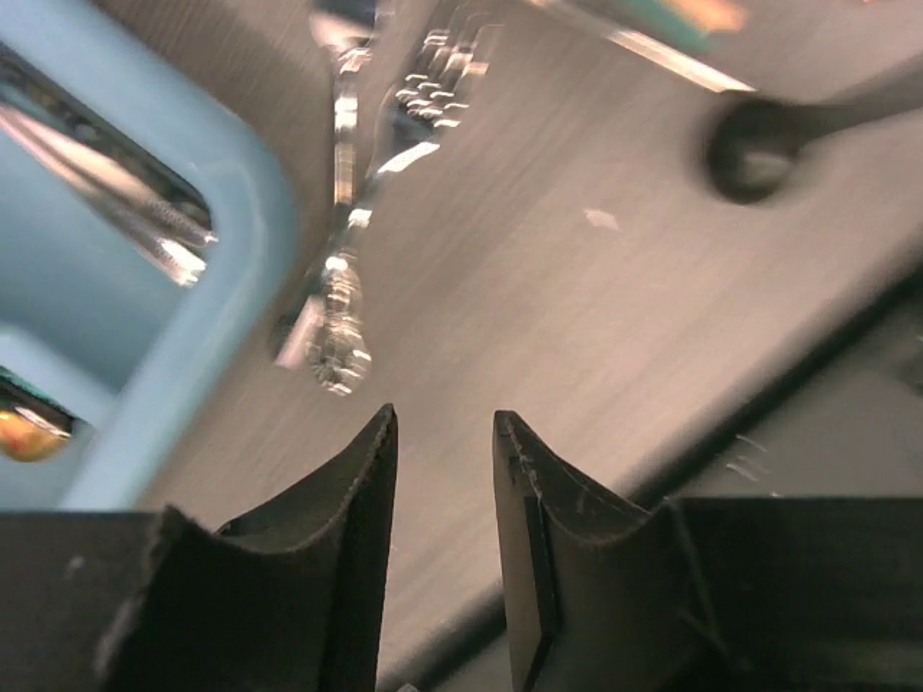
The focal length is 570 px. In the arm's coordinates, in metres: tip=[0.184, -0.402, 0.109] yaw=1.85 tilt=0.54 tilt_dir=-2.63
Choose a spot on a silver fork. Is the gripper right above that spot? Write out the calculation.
Silver fork: at (322, 332)
Going straight down, the gripper lands at: (482, 316)
Error right in the image ≈ -0.070 m
Error up in the image ≈ -0.010 m
Image right, in the arm's axes = (cos(yaw), sin(yaw)) = (cos(1.85), sin(1.85)) = (-0.276, 0.961)
Image up, in the arm's axes = (-sin(yaw), cos(yaw)) = (-0.961, -0.276)
Move = error right * image right + error up * image up = -0.070 * (-0.276, 0.961) + (-0.010) * (-0.961, -0.276) = (0.029, -0.065) m
Target = tip + move = (0.184, -0.402) + (0.029, -0.065) = (0.213, -0.467) m
Distance to move = sqrt(0.029^2 + (-0.065)^2) = 0.071 m
Lined up (within 0.02 m)? 0.071 >= 0.02, so no
